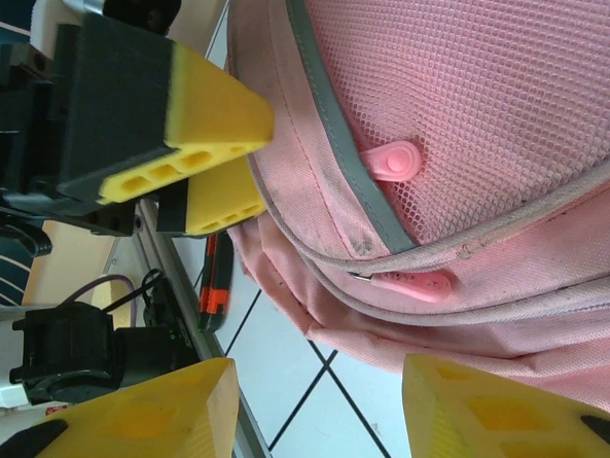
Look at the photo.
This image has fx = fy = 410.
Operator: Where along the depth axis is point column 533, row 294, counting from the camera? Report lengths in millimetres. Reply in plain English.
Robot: The camera sees point column 533, row 294 at a depth of 129 mm.
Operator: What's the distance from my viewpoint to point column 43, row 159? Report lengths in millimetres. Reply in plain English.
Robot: Relative to the camera, point column 43, row 159 sits at a depth of 138 mm.
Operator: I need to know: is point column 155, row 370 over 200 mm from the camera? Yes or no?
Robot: Yes.
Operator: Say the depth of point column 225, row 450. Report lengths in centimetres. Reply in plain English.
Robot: From the viewpoint of this photo, point column 225, row 450 is 8.4 cm away.
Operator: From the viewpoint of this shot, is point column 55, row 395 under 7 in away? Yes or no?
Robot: No.
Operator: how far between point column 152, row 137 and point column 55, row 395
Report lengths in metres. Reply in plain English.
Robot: From point column 152, row 137 to point column 55, row 395 it is 0.336 m.
